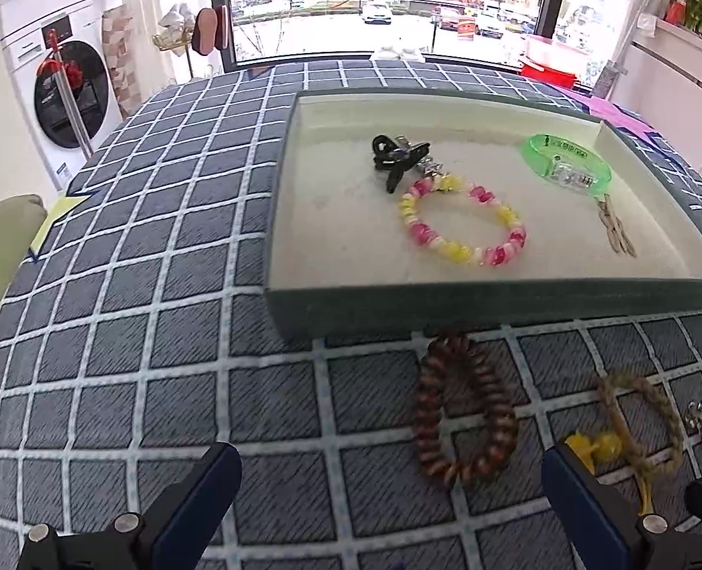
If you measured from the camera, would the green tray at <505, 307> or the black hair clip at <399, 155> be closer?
the green tray

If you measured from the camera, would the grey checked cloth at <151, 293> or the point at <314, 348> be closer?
the point at <314, 348>

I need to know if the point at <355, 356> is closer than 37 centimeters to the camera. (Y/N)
Y

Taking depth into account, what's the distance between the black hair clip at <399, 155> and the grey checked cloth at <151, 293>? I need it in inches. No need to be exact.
approximately 6 inches

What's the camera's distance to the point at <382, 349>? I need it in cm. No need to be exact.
approximately 15 centimeters

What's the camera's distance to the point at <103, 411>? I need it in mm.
approximately 134 millimeters

